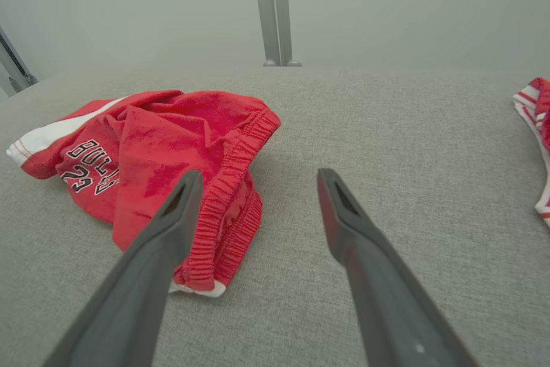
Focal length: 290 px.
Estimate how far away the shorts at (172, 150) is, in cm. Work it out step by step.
Real span ≈ 12.8 cm
Edges: (112, 225), (221, 91)
Apparent span = √((221 − 112)² + (225 − 91)²) = 173 px
Depth = focal length × real span ÷ apparent span = 290 × 12.8 ÷ 173 = 21.5 cm
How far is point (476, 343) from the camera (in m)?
0.147
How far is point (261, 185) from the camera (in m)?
0.249
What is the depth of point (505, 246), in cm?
17.8
